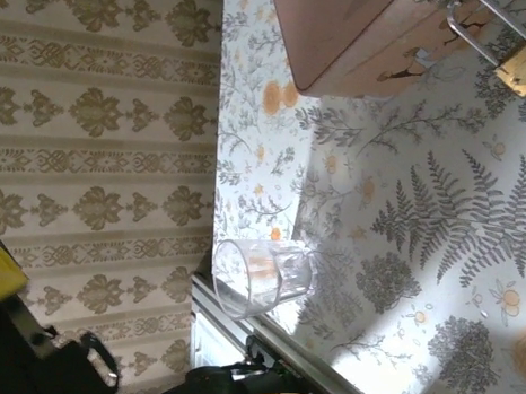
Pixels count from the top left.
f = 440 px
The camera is 28.6 centimetres above the table.
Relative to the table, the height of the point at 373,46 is 7.0 centimetres.
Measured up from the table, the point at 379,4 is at 8.5 centimetres.
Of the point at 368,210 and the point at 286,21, the point at 286,21 is higher.
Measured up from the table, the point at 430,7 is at 6.0 centimetres.
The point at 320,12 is 8.5 centimetres above the table.
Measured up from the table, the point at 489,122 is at 0.0 centimetres.
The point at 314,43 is 8.5 centimetres above the table.
